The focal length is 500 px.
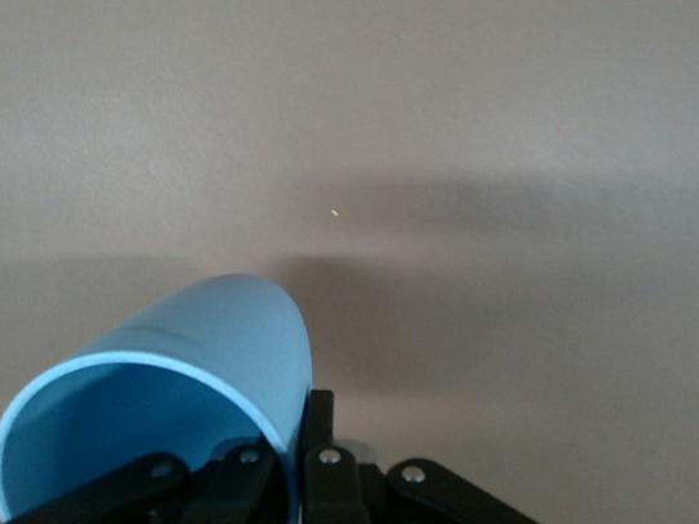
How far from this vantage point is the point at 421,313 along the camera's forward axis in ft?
1.024

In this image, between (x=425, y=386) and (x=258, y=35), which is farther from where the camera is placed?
(x=425, y=386)

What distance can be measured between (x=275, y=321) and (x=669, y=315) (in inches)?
11.27

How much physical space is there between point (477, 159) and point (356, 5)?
0.368ft

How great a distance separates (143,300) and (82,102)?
0.118 m

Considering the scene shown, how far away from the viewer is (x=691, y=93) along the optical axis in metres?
0.306

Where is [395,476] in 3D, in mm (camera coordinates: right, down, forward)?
(10, 48, 114)

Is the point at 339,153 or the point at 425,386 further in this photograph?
the point at 425,386

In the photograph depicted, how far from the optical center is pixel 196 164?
28.5 centimetres

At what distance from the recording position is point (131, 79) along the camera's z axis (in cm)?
27.3

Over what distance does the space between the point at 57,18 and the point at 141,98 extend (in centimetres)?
6.1

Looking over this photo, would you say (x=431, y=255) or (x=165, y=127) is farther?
(x=431, y=255)

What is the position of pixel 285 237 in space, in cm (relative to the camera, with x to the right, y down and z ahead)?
(-3.8, -1.5, 29.6)

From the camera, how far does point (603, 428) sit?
1.106 ft

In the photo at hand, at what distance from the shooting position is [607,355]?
0.329 m

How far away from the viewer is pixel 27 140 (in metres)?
0.273

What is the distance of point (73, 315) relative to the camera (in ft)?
0.957

